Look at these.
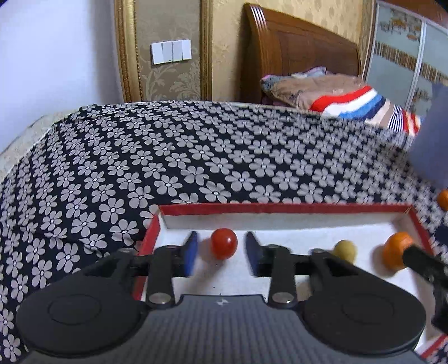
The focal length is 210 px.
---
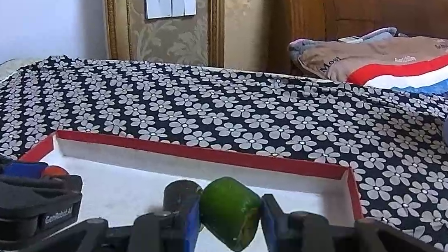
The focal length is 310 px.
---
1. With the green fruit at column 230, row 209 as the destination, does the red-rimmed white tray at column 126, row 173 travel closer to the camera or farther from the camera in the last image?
closer
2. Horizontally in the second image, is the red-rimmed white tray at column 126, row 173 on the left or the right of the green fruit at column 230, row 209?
left
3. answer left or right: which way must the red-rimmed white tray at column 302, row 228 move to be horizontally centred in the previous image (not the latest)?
left
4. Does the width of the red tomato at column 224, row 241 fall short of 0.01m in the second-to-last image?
No.
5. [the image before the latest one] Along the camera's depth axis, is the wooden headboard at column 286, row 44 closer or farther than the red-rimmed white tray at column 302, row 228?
farther
